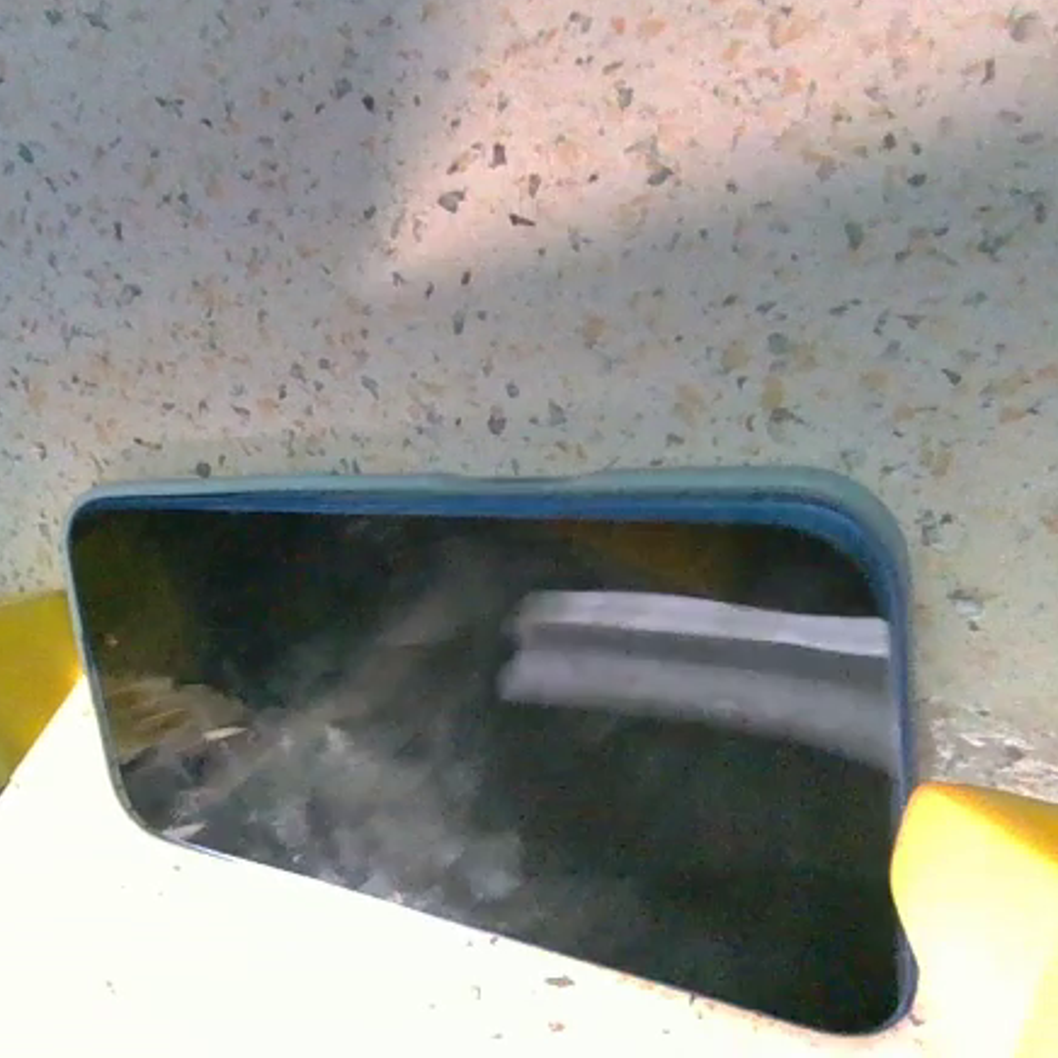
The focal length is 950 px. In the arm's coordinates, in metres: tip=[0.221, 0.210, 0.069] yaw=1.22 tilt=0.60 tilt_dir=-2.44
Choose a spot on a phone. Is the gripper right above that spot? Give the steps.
Phone: at (588, 719)
Going straight down, the gripper lands at: (613, 661)
Error right in the picture ≈ -0.004 m
Error up in the picture ≈ -0.010 m
Picture right, in the arm's axes = (cos(yaw), sin(yaw)) = (cos(1.22), sin(1.22)) = (0.344, 0.939)
Picture up, in the arm's axes = (-sin(yaw), cos(yaw)) = (-0.939, 0.344)
Move = error right · picture right + error up · picture up = -0.004 · (0.344, 0.939) + (-0.010) · (-0.939, 0.344) = (0.008, -0.007) m
Target = tip + move = (0.221, 0.210) + (0.008, -0.007) = (0.229, 0.203) m
Length of the move = √(0.008² + (-0.007)²) = 0.011 m
Lined up (within 0.02 m)? 0.011 < 0.02, so yes
